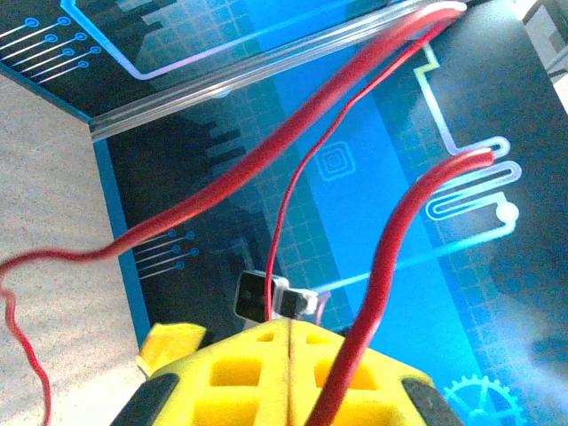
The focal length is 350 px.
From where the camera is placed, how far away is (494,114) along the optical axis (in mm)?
690

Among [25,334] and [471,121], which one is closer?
[25,334]

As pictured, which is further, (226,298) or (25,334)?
(226,298)

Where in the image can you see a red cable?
(386, 267)

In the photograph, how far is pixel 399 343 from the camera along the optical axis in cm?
66.4

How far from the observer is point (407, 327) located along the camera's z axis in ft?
2.19

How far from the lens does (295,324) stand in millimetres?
85

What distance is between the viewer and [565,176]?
0.65 meters

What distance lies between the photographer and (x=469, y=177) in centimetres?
68.2

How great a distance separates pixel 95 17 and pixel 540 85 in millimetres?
825

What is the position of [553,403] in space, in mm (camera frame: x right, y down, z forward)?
(479, 339, 610)

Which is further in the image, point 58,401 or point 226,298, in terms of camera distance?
point 226,298

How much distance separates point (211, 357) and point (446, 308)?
69.1 cm

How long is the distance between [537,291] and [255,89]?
2.292 ft

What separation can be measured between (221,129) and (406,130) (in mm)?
399

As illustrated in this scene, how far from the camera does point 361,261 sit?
696 mm

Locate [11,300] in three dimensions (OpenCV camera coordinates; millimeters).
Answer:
(-343, 111, 431)

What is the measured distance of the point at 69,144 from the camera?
2.135 ft
